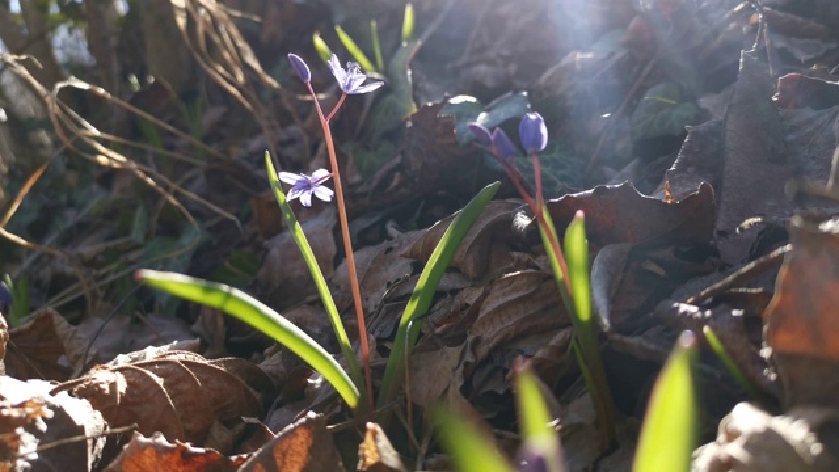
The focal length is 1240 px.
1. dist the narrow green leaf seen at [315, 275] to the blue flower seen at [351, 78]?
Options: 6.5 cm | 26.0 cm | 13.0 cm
6.5 cm
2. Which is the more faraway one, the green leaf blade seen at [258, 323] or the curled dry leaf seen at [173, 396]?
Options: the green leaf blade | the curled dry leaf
the curled dry leaf
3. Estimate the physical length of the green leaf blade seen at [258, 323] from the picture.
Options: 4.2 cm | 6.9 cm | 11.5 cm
6.9 cm
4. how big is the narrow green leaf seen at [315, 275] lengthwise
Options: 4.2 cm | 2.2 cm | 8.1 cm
8.1 cm
